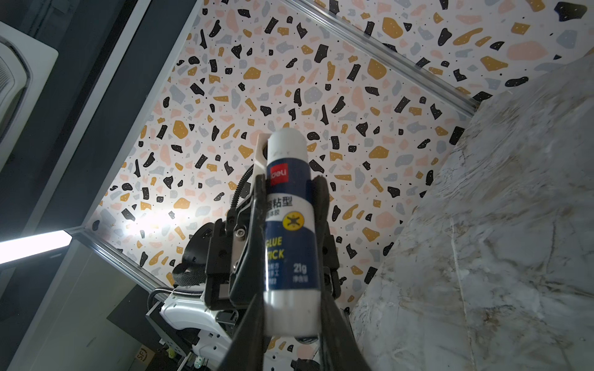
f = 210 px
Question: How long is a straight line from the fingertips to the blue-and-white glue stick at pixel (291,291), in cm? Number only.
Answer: 1.7

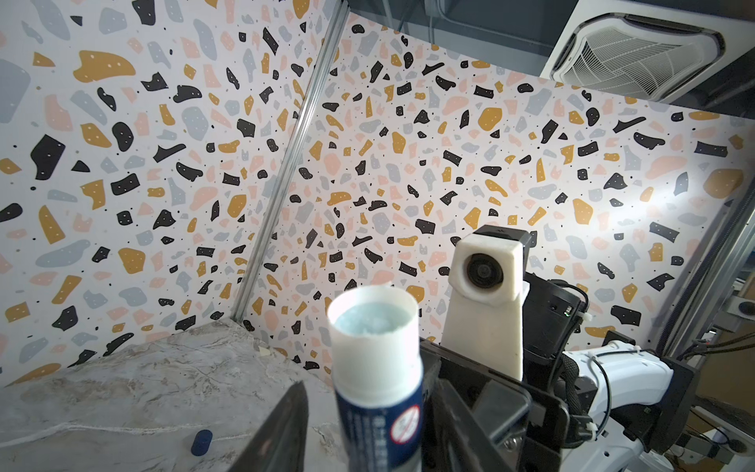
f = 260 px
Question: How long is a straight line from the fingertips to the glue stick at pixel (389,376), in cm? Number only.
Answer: 3.5

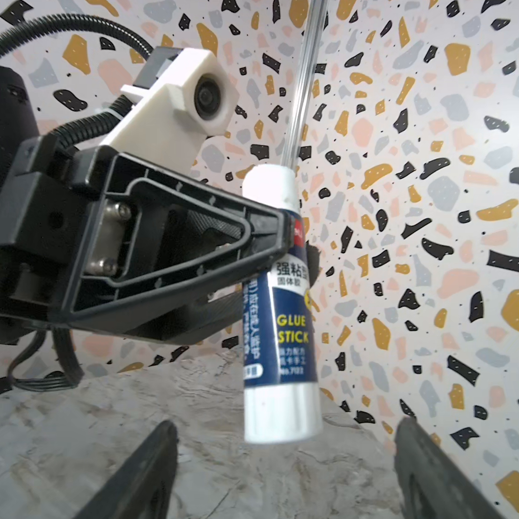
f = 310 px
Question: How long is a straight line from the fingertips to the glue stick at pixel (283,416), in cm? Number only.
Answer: 0.7

